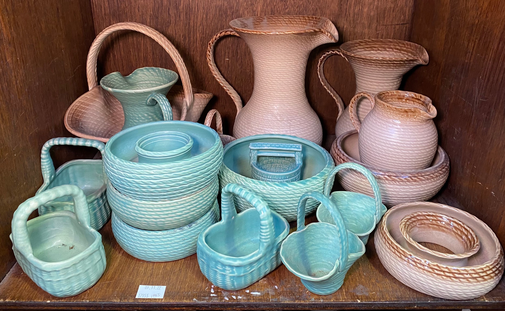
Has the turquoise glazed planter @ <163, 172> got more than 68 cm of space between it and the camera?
Yes.

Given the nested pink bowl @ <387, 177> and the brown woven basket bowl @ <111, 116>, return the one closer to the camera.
nested pink bowl

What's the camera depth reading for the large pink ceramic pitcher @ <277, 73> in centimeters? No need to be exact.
113

